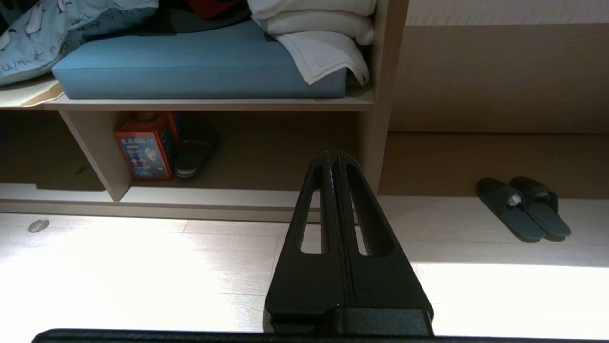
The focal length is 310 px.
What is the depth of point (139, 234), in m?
1.001
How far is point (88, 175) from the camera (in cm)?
111.3
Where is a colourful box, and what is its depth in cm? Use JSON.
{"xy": [144, 138], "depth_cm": 98.0}
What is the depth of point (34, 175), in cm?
112.5
